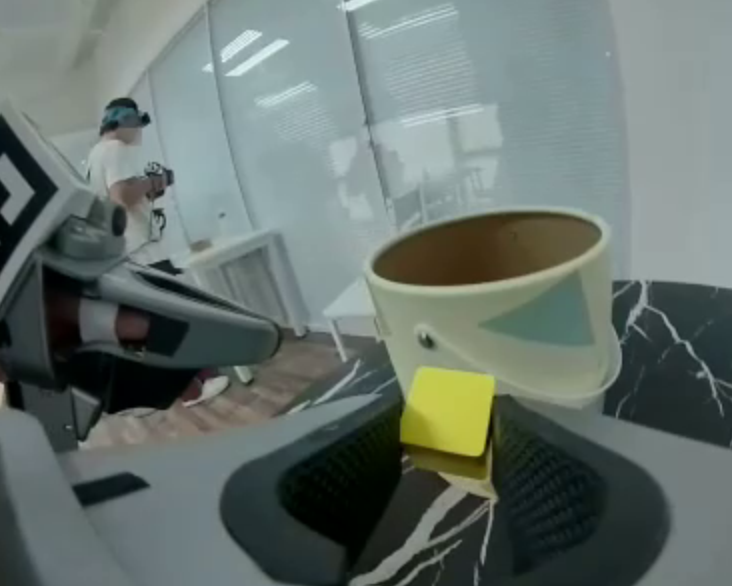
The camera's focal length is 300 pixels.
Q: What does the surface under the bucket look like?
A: Black with white marble-like veins
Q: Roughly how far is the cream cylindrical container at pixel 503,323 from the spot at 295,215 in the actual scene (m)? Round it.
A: Approximately 1.84 m.
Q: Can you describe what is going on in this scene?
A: A gripper holds a small yellow block between its dark textured pads, in front of a cream bucket with a handle. Another gray robotic part is visible at the left. In the background, a person wearing a headset stands near white tables and glass panels.
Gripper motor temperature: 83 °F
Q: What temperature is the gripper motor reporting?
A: The gripper motor is reporting 83 °F.
